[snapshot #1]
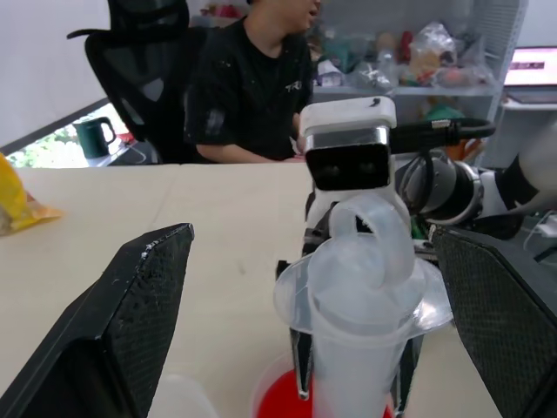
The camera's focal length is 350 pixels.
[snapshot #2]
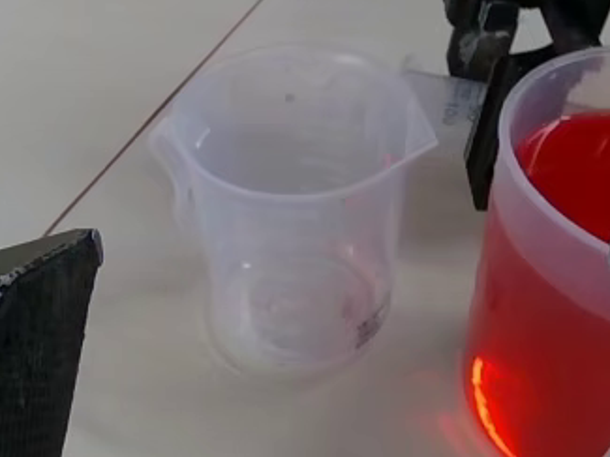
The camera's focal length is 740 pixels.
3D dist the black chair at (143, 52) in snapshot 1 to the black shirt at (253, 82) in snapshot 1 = 0.372 m
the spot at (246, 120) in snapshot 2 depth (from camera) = 0.240 m
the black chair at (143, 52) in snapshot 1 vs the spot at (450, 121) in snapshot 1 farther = the black chair at (143, 52) in snapshot 1
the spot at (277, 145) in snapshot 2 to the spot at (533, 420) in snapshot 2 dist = 0.116 m
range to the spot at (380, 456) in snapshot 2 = 0.232 m
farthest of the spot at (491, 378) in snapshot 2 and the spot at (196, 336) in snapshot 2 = the spot at (196, 336) in snapshot 2
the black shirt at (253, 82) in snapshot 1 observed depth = 0.908 m
